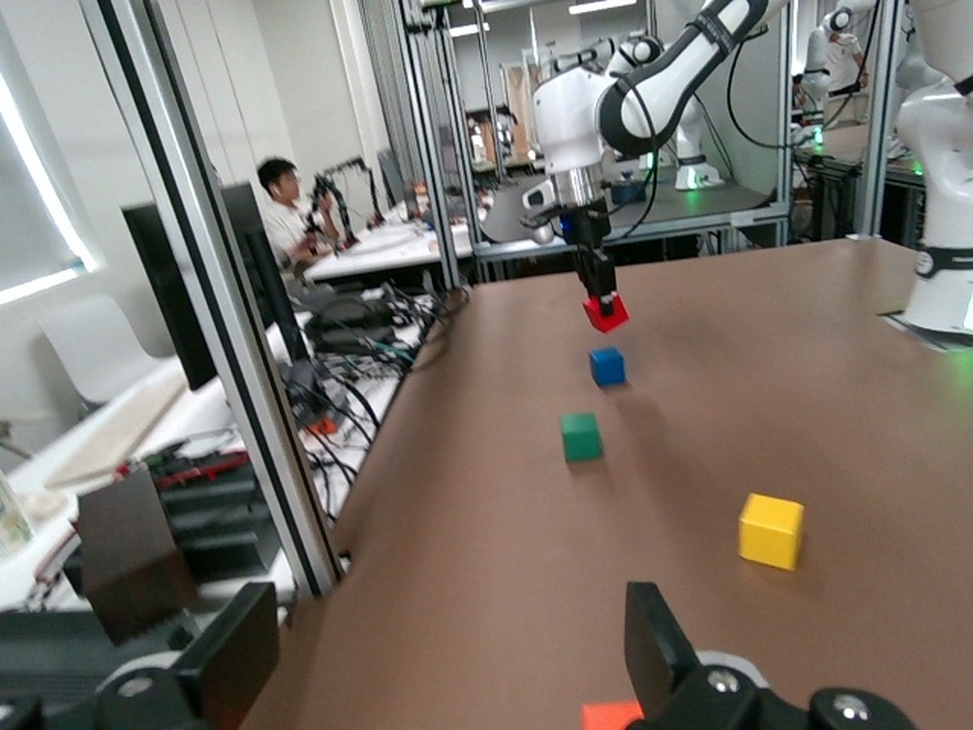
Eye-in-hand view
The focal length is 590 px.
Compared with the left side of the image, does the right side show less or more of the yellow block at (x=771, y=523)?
More.
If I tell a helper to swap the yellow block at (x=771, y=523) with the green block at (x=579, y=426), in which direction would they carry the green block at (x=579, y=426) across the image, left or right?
Right.
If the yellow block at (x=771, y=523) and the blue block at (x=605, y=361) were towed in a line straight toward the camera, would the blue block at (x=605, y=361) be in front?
No.
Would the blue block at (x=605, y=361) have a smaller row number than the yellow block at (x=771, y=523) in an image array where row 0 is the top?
Yes.
